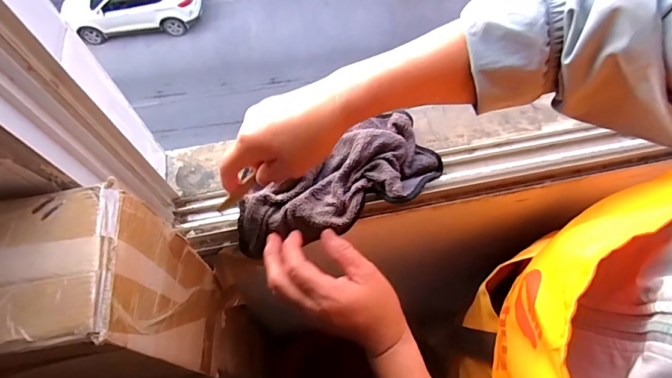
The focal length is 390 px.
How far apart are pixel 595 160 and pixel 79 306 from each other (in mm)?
523

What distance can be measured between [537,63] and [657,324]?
0.639 feet

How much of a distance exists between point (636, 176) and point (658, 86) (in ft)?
0.850

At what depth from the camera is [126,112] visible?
39.4 centimetres

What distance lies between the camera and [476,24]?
302 mm

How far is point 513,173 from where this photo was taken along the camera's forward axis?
0.457 metres

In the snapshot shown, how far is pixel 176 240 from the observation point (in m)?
0.327

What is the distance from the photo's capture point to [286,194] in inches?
17.32

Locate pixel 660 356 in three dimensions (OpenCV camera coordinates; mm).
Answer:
(155, 80, 185)

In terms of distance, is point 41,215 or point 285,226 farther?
point 285,226

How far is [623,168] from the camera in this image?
0.457m

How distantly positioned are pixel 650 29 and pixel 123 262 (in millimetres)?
368

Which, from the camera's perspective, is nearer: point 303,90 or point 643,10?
point 643,10

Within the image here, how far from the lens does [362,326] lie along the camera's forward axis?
13.83 inches

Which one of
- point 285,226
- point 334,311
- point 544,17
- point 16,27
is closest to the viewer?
point 16,27

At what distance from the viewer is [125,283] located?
247 mm

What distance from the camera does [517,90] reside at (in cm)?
31.4

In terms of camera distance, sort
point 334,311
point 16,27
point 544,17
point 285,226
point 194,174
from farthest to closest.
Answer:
point 194,174 → point 285,226 → point 334,311 → point 544,17 → point 16,27

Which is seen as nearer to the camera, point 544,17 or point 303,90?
point 544,17

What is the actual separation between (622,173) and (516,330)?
0.967ft

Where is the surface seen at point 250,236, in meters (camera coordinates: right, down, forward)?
(-0.091, 0.051, 0.416)

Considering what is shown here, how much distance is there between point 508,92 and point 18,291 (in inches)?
14.19

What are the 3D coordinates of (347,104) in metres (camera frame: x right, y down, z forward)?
(0.010, -0.069, 0.316)
